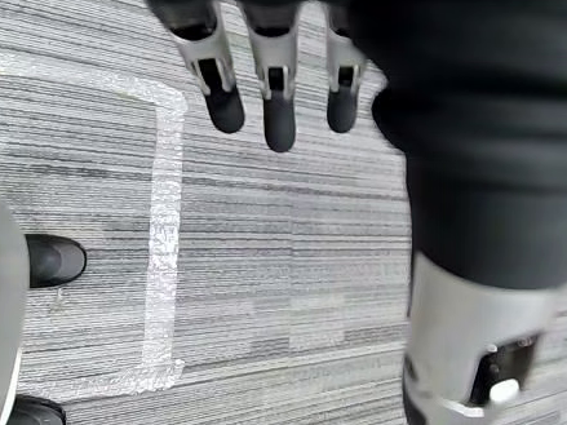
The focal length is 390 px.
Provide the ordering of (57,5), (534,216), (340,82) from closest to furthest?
1. (534,216)
2. (340,82)
3. (57,5)

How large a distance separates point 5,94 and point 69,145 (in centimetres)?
8.7

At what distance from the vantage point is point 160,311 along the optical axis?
58.0 cm

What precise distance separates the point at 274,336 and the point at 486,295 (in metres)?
0.619

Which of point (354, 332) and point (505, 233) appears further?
point (354, 332)

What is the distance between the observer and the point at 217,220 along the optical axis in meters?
0.613

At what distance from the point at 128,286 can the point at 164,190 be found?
0.462 ft

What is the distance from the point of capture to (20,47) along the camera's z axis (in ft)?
1.691

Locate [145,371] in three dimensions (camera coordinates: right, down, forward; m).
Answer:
(-0.190, 0.221, 0.572)

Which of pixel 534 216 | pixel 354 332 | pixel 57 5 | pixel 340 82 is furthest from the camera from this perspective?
pixel 354 332

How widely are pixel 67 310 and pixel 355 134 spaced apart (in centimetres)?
53.1

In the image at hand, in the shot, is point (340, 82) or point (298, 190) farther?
point (298, 190)

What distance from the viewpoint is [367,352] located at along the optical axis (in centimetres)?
73.1

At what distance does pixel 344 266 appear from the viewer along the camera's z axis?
2.328 feet

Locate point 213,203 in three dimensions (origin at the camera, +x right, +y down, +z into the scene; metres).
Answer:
(-0.105, -0.015, 0.610)

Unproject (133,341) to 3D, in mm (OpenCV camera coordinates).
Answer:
(-204, 178, 567)

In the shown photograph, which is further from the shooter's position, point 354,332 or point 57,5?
point 354,332

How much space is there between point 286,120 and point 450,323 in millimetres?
123

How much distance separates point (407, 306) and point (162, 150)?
550mm

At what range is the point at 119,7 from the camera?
0.560 meters

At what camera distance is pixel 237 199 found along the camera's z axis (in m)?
0.625

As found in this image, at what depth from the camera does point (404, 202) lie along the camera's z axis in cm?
78.0

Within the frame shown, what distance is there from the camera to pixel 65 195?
1.755 ft
